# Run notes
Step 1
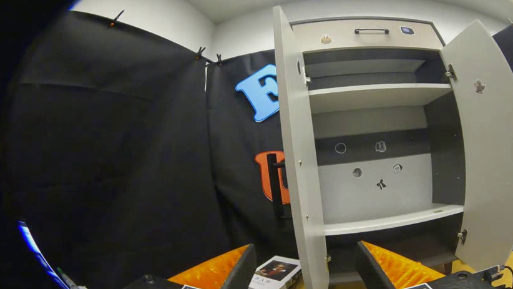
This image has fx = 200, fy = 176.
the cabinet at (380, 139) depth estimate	662 mm.
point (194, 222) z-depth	896 mm.
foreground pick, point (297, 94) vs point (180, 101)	Point (297, 94).
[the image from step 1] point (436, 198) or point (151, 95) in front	Point (436, 198).
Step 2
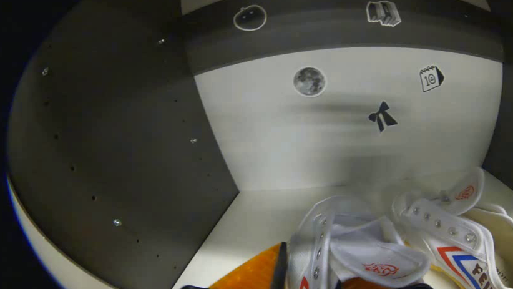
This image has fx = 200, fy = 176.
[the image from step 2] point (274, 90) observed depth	249 mm.
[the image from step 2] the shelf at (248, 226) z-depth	258 mm.
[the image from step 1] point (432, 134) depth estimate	543 mm.
